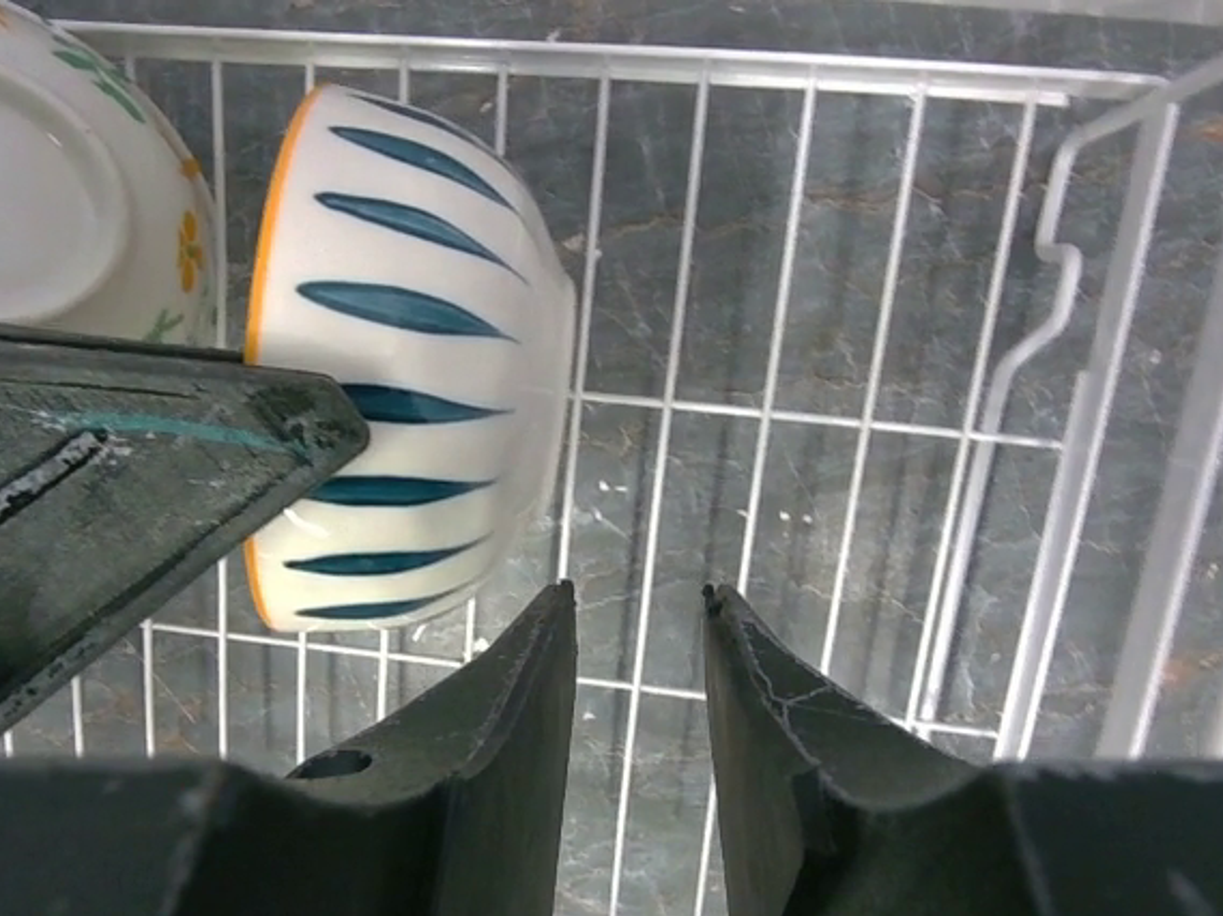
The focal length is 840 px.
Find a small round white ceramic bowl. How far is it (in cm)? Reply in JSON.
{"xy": [407, 278], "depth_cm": 13.6}
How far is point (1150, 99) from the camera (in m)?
0.239
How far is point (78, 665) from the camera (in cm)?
11.7
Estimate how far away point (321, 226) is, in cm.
13.2
